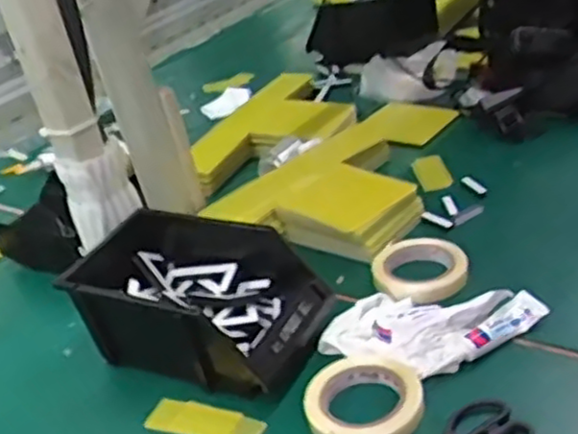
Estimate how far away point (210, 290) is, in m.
0.744
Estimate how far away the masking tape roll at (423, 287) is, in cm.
88.5
